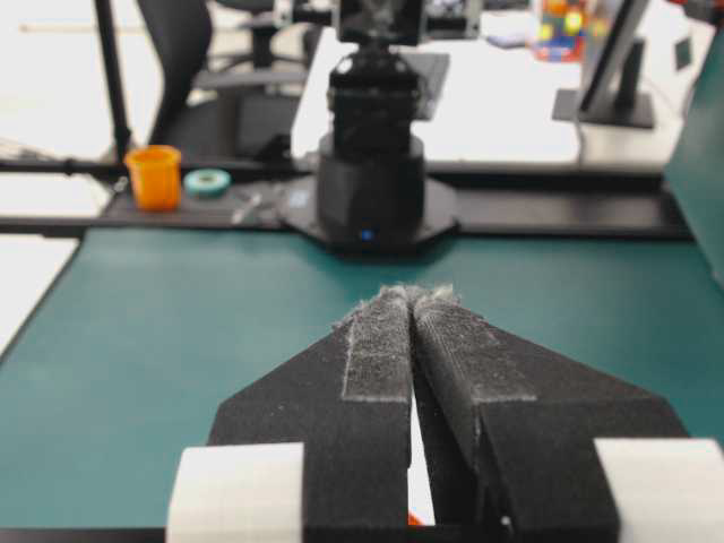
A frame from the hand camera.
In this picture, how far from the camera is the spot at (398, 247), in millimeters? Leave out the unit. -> 754
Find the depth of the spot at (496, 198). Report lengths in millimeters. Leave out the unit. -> 898
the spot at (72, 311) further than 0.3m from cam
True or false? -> true
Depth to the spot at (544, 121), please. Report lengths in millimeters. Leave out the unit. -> 1115
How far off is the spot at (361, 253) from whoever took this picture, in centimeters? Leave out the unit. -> 79.1
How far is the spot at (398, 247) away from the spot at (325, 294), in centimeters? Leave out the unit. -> 9.3
